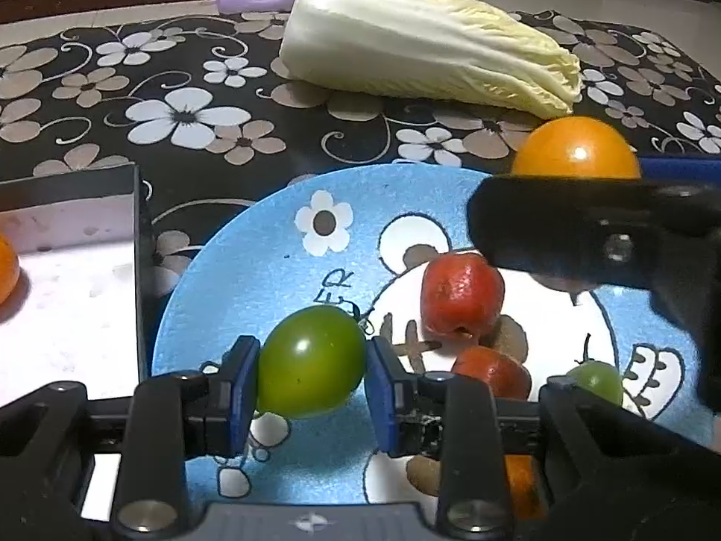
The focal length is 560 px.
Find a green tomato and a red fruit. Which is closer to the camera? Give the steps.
Green tomato: at (312, 371), depth ≈ 14.2 cm
Red fruit: at (462, 295), depth ≈ 20.1 cm
Comparison: 14.2 < 20.1
Answer: green tomato
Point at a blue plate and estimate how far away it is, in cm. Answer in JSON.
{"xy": [241, 267], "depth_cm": 21.7}
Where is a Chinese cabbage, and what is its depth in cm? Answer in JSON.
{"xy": [420, 51], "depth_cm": 32.3}
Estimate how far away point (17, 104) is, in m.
0.35
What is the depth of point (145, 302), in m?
0.19
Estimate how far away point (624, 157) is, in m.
0.10
